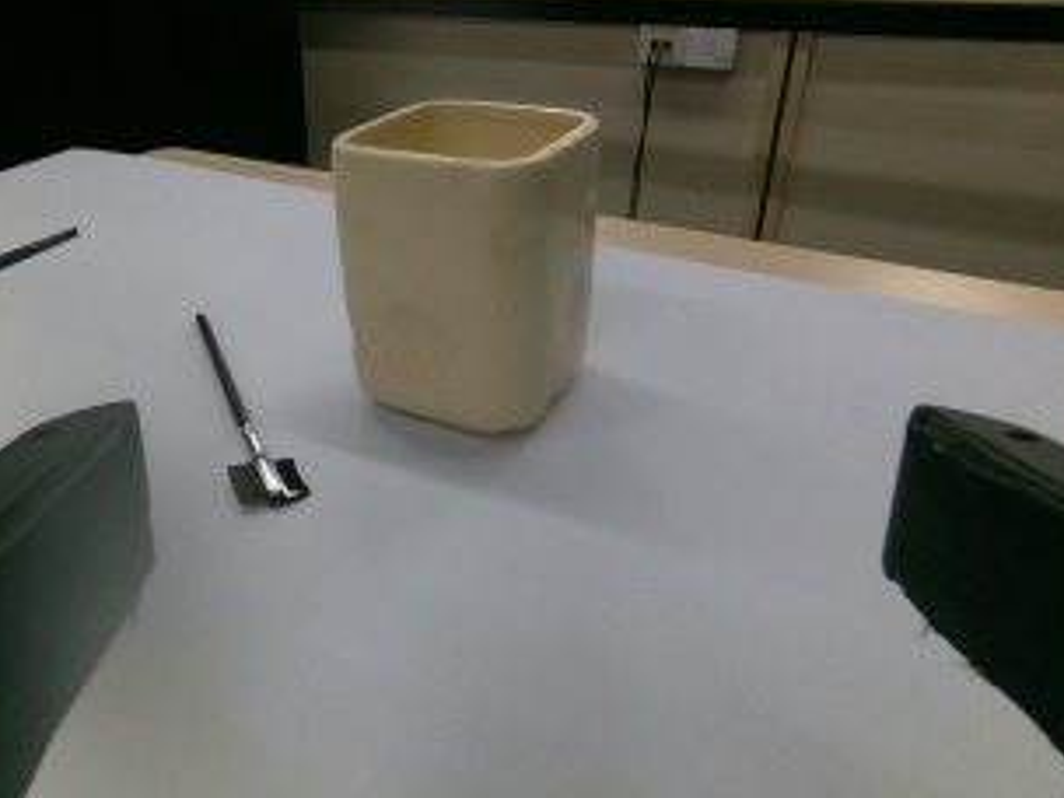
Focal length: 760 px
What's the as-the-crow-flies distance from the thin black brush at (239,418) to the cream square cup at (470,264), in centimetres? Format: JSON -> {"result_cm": 12.0}
